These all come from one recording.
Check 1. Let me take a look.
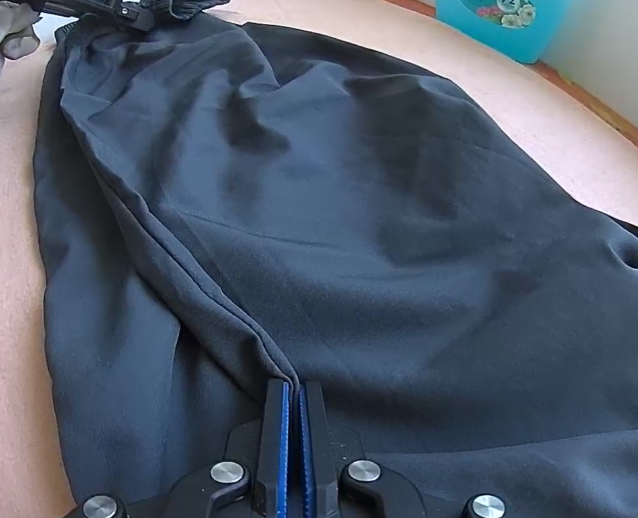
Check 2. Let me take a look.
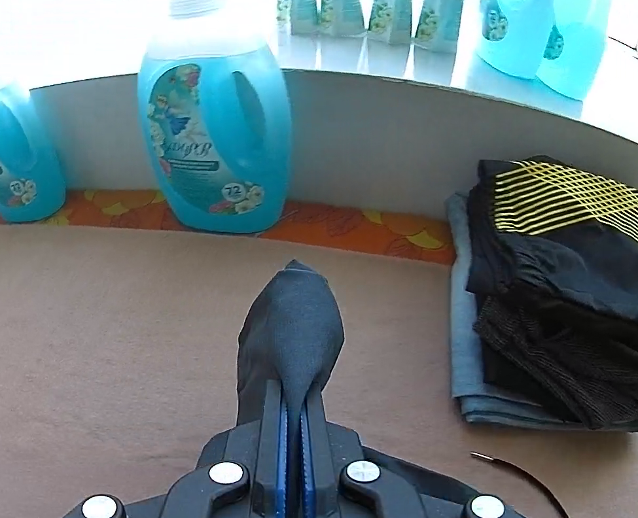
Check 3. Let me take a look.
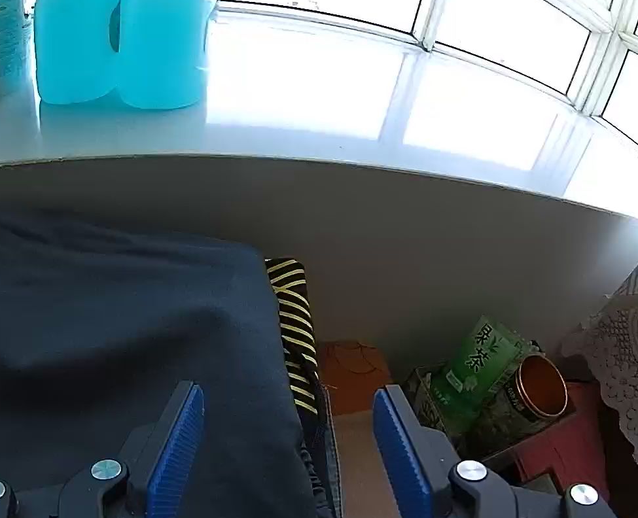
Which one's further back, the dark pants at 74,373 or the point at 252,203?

Probably the point at 252,203.

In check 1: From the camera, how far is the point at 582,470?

Roughly 4.0 in.

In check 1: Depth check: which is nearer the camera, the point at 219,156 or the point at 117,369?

Going with the point at 117,369.

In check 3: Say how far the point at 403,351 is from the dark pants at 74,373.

About 12.9 in.

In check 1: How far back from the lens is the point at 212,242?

The camera is 5.5 in from the point at 212,242.

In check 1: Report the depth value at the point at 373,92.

Estimated at 8.2 in.

